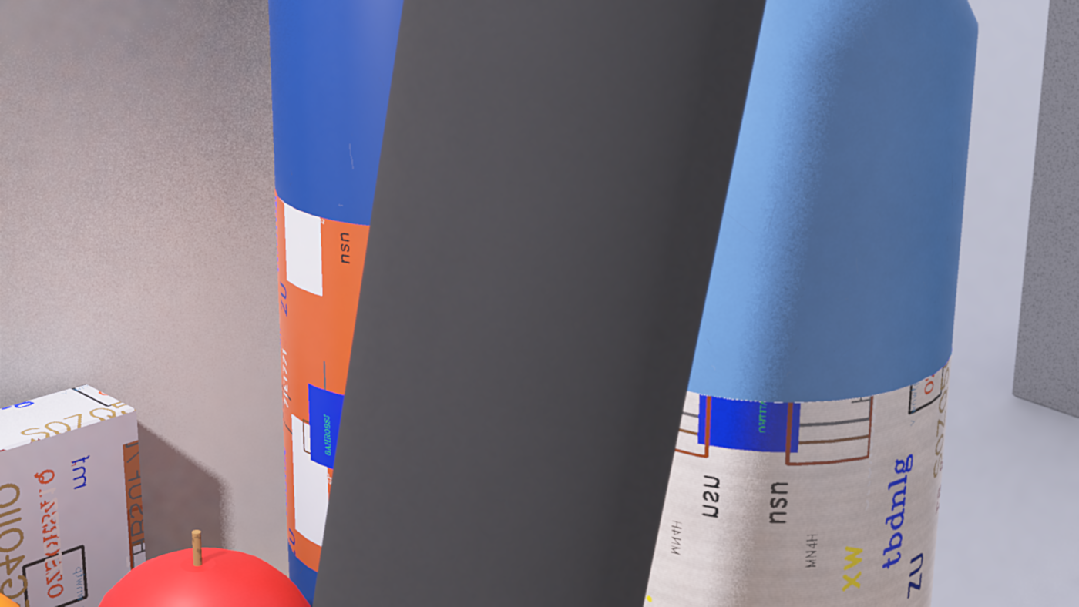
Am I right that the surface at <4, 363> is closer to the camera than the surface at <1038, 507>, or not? Yes
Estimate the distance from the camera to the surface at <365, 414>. 32.2 centimeters
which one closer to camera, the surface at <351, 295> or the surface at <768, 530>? The surface at <768, 530>
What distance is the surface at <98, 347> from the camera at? 63.4 centimeters
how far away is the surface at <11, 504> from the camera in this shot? 59.2 centimeters
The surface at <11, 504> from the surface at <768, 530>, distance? 24.9 centimeters
